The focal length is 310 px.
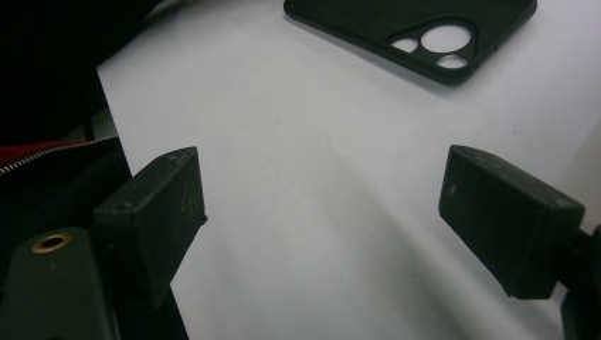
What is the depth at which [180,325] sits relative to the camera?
0.150 metres

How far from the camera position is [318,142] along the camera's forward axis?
18.2 cm

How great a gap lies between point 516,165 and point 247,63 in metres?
0.191

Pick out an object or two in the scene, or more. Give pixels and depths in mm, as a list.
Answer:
- case (383, 21): 214 mm

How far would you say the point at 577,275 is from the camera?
2.47 inches

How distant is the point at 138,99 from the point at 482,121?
0.835ft

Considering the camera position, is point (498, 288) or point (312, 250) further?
point (312, 250)

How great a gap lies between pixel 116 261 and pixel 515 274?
0.092 meters

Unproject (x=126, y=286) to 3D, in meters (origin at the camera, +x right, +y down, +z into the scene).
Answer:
(-0.040, 0.027, 0.070)

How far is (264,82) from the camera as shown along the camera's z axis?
0.223 m

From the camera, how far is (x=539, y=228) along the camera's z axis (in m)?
0.066

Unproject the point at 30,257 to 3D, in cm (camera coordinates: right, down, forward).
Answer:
(-5.4, 1.8, 6.1)

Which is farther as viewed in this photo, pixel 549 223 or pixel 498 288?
pixel 498 288

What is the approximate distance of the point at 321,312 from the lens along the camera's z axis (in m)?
0.135

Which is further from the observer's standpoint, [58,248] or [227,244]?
[227,244]

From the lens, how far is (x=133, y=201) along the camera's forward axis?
0.226ft

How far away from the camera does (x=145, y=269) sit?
6.9 cm

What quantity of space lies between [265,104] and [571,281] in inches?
7.11
